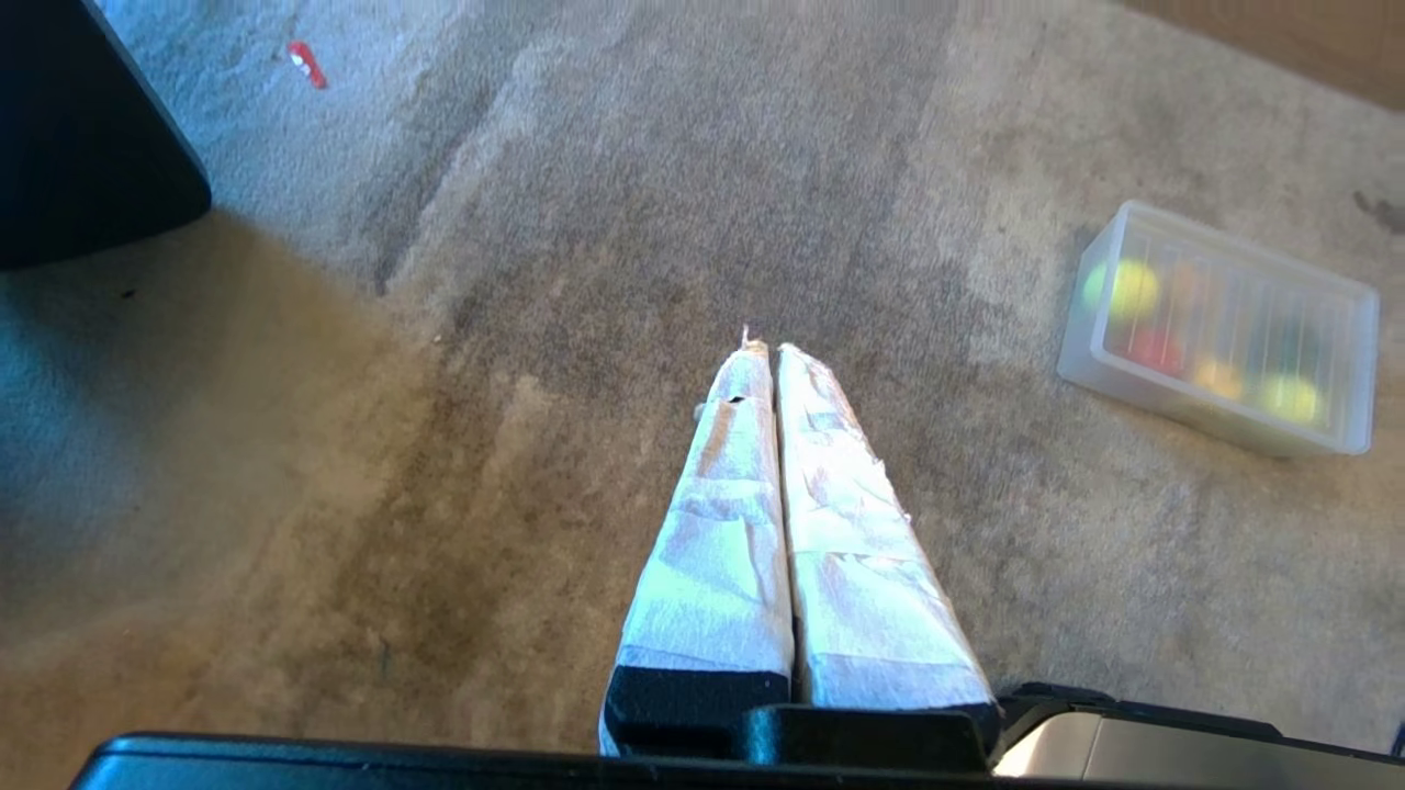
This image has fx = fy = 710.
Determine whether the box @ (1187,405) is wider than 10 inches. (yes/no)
no
